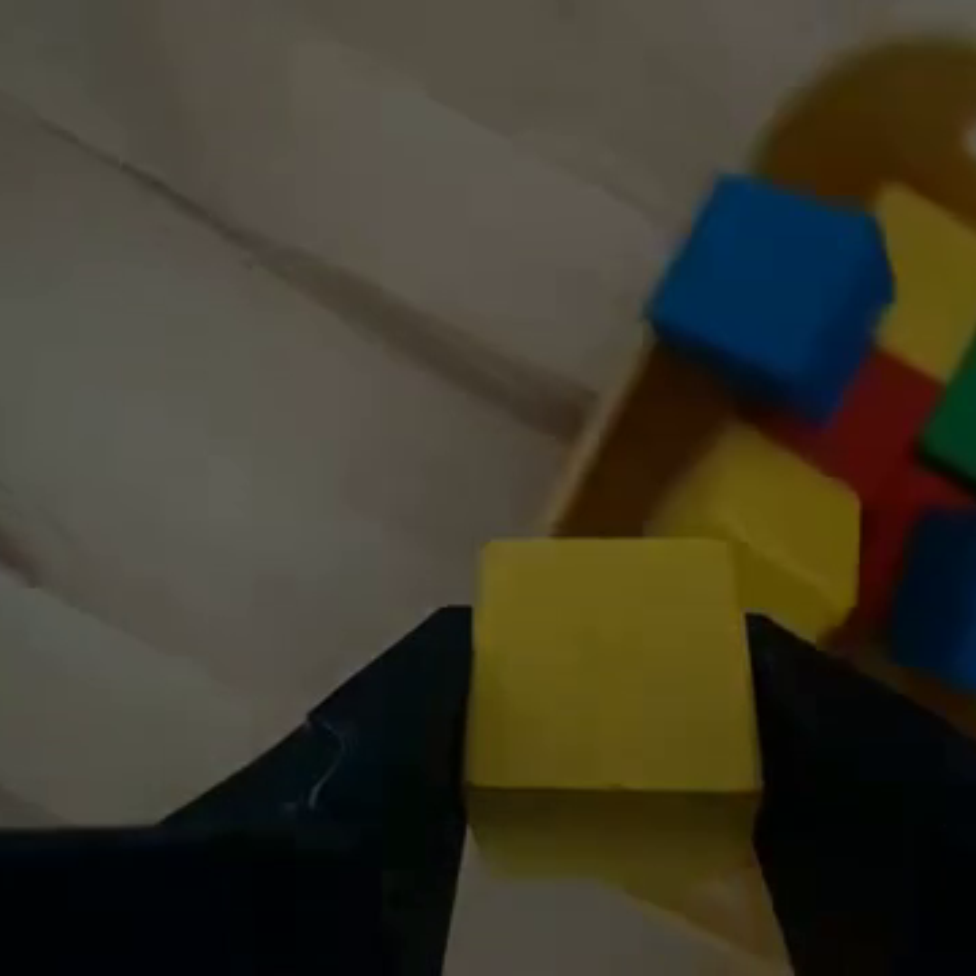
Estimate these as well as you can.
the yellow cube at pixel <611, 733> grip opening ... 28 mm
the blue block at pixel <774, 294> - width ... 36 mm
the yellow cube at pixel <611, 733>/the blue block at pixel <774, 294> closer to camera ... The yellow cube
